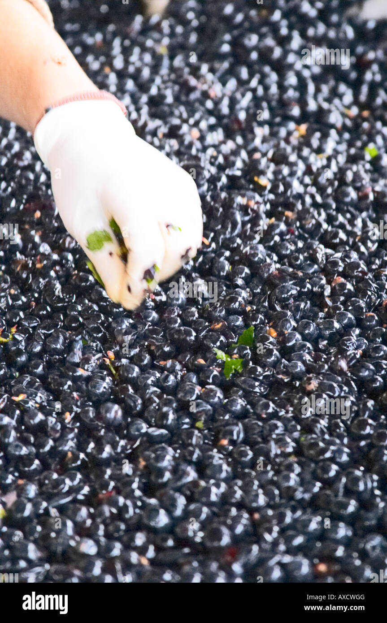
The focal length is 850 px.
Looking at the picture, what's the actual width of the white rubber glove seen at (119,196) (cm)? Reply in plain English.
Approximately 8.5 centimetres.
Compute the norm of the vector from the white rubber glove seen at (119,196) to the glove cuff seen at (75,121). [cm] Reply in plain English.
They're about 7.0 centimetres apart.
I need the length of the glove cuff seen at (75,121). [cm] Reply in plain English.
close to 6.6 centimetres
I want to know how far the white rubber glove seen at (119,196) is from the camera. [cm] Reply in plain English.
The camera is 56.1 centimetres from the white rubber glove seen at (119,196).
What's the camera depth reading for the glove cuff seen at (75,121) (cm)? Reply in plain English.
Approximately 58.8 centimetres.
